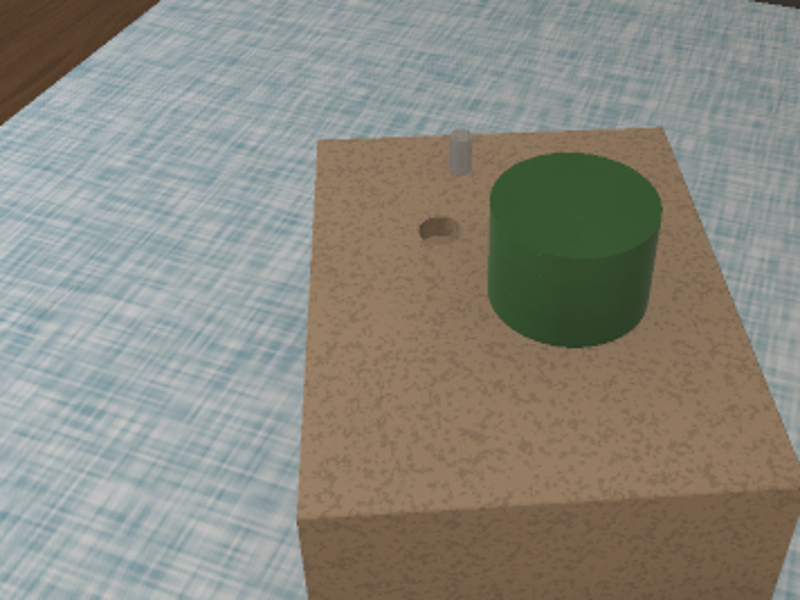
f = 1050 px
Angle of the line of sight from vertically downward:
47 deg
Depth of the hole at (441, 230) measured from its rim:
0.008 m
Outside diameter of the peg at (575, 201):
0.051 m
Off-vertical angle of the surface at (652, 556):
0 deg
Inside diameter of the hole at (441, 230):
0.015 m
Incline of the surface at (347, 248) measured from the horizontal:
0 deg
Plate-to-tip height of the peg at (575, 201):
0.035 m
